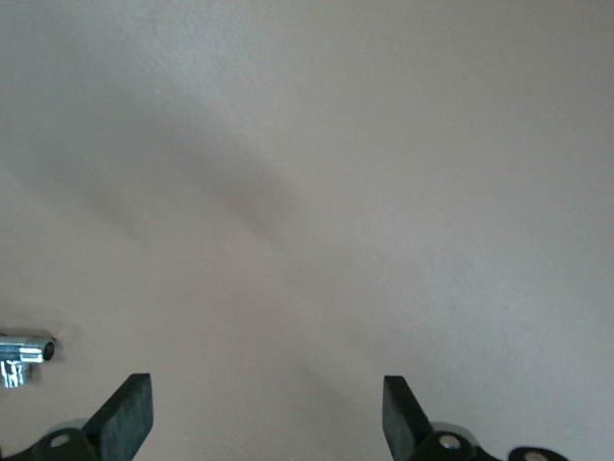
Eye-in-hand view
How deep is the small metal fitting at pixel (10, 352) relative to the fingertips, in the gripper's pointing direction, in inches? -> 4.9
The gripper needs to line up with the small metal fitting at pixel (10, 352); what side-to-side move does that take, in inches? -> left 7.8
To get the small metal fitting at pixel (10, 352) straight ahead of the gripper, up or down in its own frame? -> down
